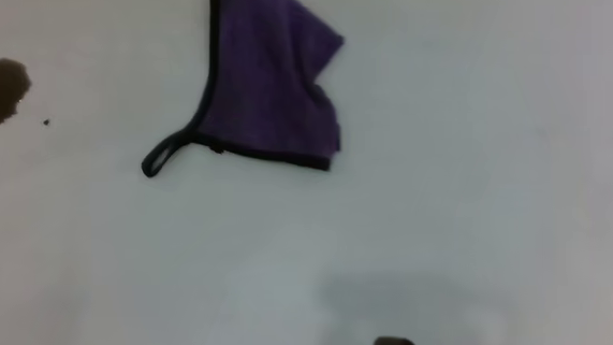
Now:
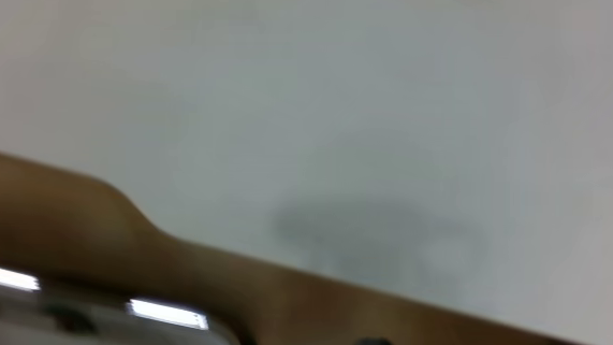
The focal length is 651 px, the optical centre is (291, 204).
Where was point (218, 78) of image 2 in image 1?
out of view
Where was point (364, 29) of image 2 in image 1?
[325, 280]
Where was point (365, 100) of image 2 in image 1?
out of view
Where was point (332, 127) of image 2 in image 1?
out of view
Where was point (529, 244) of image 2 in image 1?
out of view
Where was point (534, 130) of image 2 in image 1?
[503, 344]
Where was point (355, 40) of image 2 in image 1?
[319, 291]
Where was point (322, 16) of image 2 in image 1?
[285, 276]
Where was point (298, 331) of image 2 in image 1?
out of view
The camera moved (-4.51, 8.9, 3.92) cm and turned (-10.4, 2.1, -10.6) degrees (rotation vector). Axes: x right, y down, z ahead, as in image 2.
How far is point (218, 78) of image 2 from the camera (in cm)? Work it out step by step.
Same point in image 1: out of view, so can't triangulate
Depth ~ 43.9 cm
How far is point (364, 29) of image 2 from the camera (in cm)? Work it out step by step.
Same point in image 1: (325, 280)
Lens distortion: small
With the camera's turn undone = (325, 280) rotated by (10.4, -2.1, 10.6) degrees = (297, 165)
Parallax in y = 165 - 29 = 136 px
Pixels from centre = 165 - 204 = -39 px
Depth = (focal length * move down - pixels from centre * move ahead) / parallax = (651 * 8.9 - (-39) * 3.92) / 136 = (5793.9 - (-152.88)) / 136 = 5946.78 / 136 = 43.7 cm
